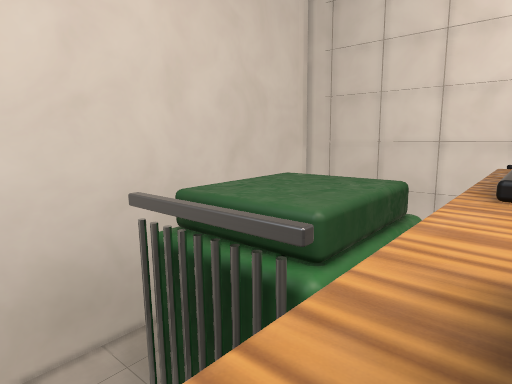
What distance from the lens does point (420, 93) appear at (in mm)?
1842

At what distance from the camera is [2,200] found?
1067 millimetres

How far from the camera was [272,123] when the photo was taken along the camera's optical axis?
2.05 meters

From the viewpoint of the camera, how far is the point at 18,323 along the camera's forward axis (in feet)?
3.72

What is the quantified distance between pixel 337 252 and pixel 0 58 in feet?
3.71

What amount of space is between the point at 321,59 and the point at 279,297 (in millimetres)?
1994

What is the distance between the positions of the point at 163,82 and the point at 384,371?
148.5 cm

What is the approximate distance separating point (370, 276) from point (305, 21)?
227.7 cm

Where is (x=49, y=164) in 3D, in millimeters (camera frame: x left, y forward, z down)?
(704, 1157, -94)

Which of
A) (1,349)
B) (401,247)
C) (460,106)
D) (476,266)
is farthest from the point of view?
(460,106)

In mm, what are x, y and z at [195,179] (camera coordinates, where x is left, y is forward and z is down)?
(293, 1643, -61)

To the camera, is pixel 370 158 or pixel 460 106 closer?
pixel 460 106

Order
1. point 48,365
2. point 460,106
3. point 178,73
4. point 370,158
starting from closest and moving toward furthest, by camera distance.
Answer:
point 48,365 < point 178,73 < point 460,106 < point 370,158

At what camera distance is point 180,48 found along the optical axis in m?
1.50

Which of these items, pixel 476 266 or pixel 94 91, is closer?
pixel 476 266

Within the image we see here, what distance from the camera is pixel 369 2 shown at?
6.406 feet

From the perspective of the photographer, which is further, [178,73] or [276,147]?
[276,147]

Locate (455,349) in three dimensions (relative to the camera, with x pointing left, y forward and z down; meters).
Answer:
(-0.102, 0.173, 0.080)

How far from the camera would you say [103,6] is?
123.9cm

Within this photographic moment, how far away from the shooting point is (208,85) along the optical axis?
1646 mm

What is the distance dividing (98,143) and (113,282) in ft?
1.83

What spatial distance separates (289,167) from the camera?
2228 millimetres

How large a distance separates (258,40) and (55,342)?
1.70m
